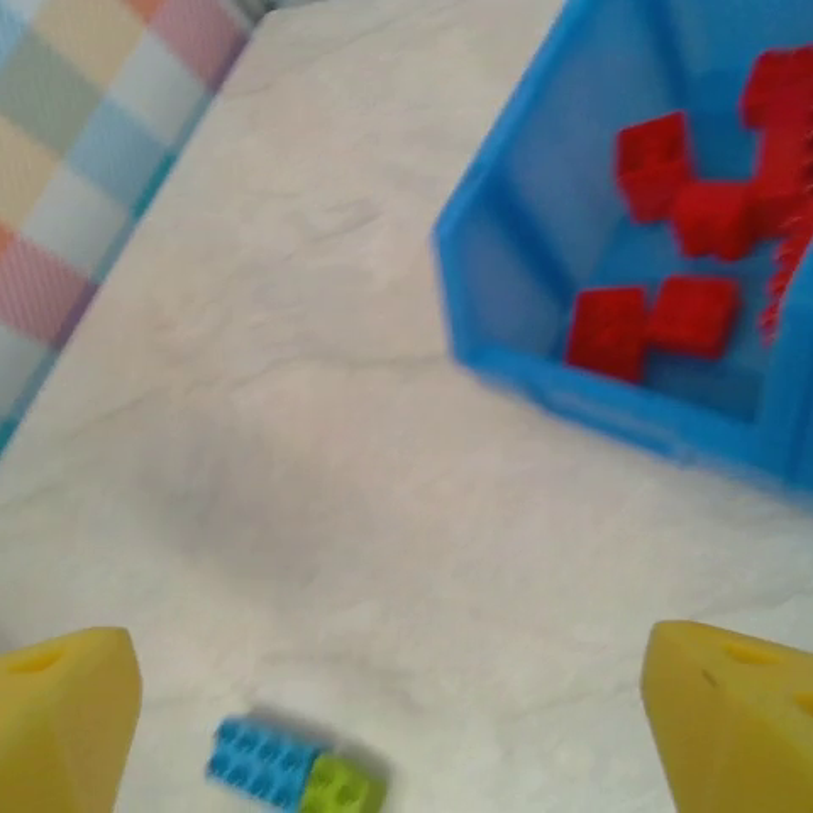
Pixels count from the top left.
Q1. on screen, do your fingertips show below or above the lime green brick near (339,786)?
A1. above

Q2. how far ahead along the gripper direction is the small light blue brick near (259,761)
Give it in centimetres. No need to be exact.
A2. 15cm

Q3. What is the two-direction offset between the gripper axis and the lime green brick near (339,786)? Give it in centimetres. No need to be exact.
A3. 2cm left, 22cm down

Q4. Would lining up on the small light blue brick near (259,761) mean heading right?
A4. no

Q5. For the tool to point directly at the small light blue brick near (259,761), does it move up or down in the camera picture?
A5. down

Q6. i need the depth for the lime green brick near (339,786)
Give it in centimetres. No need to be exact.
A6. 30cm

